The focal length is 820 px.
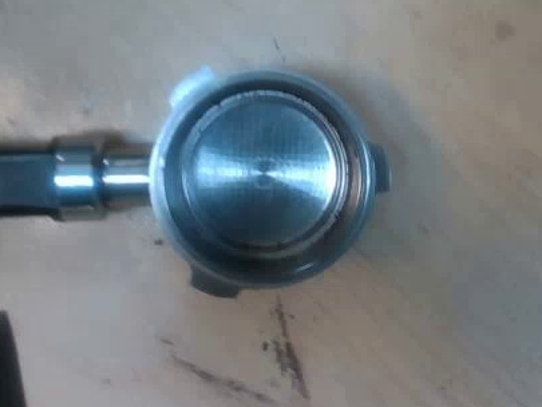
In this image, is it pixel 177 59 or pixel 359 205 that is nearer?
pixel 359 205

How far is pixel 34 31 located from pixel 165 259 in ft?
0.268

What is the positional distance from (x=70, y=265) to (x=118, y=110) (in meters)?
0.052

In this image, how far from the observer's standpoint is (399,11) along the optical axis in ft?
0.814

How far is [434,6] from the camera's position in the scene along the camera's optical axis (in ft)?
0.811

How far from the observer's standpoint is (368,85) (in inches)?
9.88

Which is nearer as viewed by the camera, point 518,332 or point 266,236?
point 266,236

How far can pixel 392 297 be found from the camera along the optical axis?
10.14 inches

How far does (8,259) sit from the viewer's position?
266 mm

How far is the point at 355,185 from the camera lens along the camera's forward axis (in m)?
0.220

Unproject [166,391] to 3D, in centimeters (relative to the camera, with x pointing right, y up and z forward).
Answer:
(-3.4, -6.1, 26.7)

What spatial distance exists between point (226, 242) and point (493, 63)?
98mm

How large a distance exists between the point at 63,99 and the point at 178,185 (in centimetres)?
6.0

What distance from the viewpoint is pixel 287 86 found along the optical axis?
0.726ft

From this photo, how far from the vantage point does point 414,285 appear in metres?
0.257

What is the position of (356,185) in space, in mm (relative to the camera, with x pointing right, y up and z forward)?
(23, 5, 219)

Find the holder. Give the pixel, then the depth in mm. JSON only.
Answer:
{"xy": [261, 176], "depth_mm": 228}
